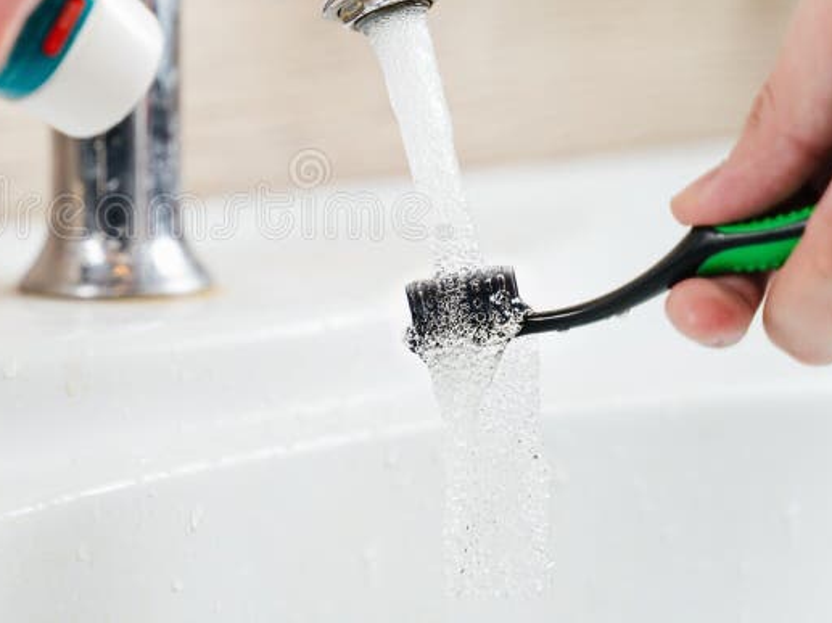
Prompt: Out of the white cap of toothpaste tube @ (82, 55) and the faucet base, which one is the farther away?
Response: faucet base

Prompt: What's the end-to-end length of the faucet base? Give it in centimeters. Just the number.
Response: 5.0

